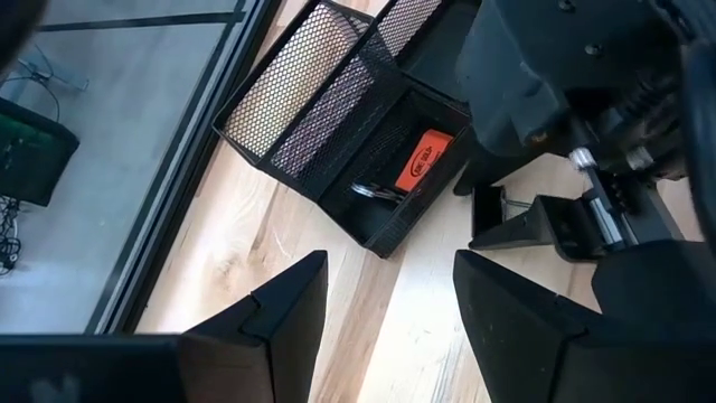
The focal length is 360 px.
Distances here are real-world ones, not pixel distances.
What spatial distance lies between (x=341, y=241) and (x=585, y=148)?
0.188 metres

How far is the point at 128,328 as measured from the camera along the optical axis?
329 millimetres

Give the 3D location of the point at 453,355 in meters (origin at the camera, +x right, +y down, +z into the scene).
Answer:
(0.056, 0.090, 0.216)

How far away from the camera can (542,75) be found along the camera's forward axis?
9.6cm

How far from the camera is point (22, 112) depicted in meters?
2.000

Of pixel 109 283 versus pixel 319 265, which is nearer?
pixel 319 265

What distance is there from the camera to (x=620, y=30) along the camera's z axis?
104mm

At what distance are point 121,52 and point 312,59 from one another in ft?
8.668

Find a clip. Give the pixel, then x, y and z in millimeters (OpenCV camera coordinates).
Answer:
(375, 193), at (10, -8, 253)

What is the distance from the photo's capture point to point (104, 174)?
75.57 inches

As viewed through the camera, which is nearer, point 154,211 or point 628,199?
point 628,199

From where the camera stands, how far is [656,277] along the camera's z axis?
4.48 inches

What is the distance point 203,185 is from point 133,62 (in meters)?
2.332

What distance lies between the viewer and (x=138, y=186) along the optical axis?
176.1 cm

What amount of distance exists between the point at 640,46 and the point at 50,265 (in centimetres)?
247.9

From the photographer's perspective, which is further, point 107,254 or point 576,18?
point 107,254

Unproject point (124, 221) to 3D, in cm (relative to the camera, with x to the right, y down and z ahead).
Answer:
(-112.9, 7.7, 172.1)

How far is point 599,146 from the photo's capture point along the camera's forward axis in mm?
109

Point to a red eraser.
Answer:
(422, 162)
